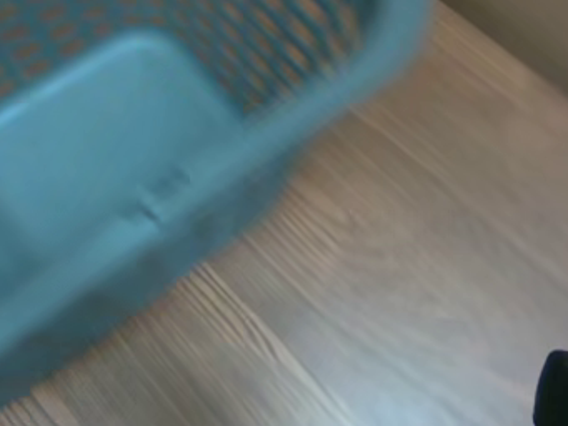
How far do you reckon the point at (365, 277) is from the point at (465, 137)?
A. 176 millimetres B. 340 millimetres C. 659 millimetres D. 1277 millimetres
A.

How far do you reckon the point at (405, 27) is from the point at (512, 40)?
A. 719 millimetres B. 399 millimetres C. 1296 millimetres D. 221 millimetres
B.

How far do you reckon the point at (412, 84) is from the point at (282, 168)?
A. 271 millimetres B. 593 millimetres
A.

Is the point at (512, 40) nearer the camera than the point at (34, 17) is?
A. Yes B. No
B.

